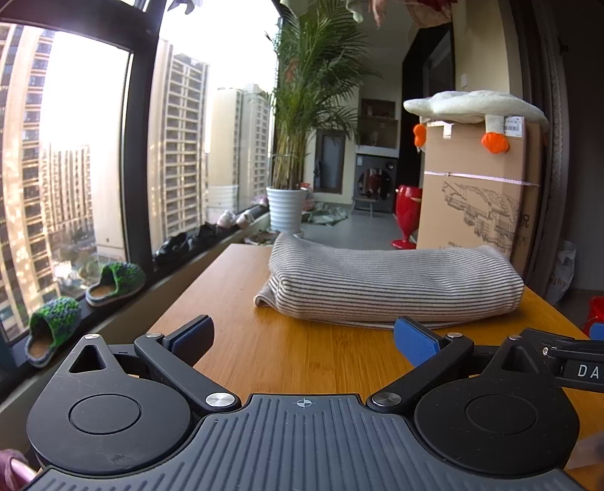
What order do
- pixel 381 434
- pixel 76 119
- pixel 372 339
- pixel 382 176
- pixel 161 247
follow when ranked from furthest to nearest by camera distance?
pixel 382 176, pixel 161 247, pixel 76 119, pixel 372 339, pixel 381 434

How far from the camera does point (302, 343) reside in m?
0.248

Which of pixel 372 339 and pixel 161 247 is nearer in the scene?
pixel 372 339

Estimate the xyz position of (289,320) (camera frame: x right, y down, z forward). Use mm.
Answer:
(-13, 73, 285)

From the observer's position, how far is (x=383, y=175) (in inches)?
151.30

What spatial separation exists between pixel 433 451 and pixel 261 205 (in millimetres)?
2503

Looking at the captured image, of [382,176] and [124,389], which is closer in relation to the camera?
[124,389]

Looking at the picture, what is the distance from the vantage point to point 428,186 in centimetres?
104.1

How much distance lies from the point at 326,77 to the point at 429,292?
6.765 ft

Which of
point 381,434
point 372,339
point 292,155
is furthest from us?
point 292,155

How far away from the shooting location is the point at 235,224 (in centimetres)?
182.0

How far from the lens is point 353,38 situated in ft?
6.143

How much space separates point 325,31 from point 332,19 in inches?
5.35

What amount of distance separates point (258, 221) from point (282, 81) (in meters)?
1.222

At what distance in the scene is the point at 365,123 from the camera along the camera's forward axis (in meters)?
3.964

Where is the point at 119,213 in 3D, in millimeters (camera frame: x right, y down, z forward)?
(-681, -132, 883)

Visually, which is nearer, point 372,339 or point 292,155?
point 372,339

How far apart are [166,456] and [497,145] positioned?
0.907 m

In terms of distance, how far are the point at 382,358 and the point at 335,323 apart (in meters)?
0.065

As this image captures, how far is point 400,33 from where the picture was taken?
2556 millimetres

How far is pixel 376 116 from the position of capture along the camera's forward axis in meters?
3.901

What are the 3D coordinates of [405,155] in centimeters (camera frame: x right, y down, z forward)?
(146.4, -132.9, 368.6)

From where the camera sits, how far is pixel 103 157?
2.555 ft
